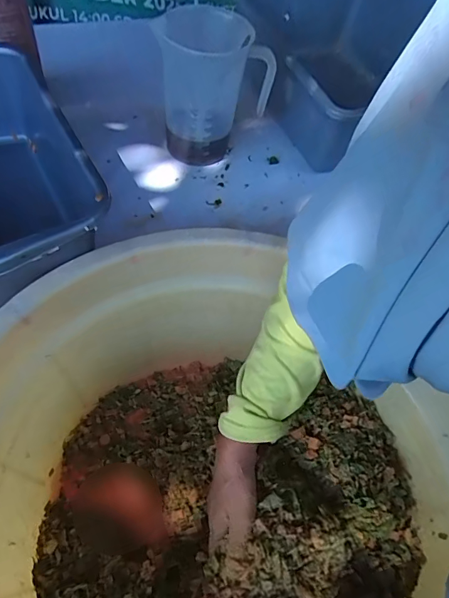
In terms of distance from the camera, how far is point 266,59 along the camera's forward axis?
0.56m

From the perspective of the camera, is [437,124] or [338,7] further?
[338,7]

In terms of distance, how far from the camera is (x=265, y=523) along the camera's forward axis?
15.50 inches

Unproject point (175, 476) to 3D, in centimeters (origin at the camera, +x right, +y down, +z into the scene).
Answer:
(-6.4, 23.3, 50.3)

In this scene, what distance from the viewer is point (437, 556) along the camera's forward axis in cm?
40.6

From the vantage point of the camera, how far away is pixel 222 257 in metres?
0.49

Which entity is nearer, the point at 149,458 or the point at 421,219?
the point at 421,219

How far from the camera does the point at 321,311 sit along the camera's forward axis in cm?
36.5

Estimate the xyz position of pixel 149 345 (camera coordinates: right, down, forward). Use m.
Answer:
(-0.106, 0.069, 0.564)

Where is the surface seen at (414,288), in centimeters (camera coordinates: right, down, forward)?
(12.1, -0.5, 26.8)

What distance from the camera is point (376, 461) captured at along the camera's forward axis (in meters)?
0.47

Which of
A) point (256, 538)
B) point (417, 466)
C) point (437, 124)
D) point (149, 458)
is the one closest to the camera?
point (437, 124)

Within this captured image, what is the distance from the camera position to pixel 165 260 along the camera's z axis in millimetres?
476

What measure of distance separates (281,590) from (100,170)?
1.849 ft

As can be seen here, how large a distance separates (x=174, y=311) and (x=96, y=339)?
0.10 meters

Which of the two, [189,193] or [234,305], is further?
[189,193]

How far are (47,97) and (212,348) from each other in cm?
37.9

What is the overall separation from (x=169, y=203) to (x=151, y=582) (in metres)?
0.47

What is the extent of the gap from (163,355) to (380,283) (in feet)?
1.23

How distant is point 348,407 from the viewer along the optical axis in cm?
51.9

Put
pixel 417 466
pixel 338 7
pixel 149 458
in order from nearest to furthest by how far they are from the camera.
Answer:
pixel 417 466 → pixel 149 458 → pixel 338 7

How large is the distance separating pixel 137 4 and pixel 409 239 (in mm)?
997

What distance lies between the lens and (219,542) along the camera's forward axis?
401 mm
